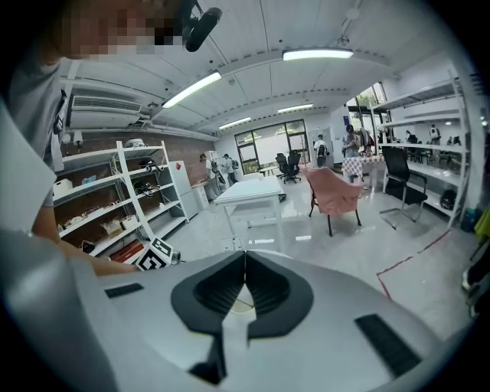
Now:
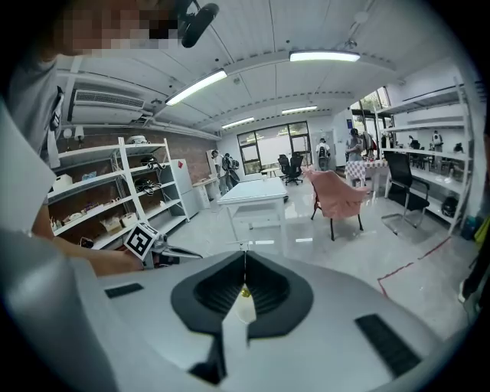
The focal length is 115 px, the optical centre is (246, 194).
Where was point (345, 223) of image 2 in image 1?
[343, 219]
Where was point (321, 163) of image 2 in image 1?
[319, 161]
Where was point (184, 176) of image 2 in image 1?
[182, 177]
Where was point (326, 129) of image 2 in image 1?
[323, 126]
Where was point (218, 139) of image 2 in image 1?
[216, 140]
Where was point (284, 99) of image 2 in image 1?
[279, 98]
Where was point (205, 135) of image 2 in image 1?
[202, 137]
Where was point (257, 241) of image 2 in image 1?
[256, 240]
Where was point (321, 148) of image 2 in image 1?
[322, 146]
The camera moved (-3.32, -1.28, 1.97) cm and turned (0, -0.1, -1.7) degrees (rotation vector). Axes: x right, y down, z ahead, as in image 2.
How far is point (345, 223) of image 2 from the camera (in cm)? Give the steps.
In image 1: (343, 219)
Lens distortion: too large to triangulate
Estimated depth ≈ 132.5 cm
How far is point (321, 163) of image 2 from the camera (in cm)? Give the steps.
In image 1: (319, 161)
Lens distortion: too large to triangulate
Estimated depth ≈ 392.6 cm
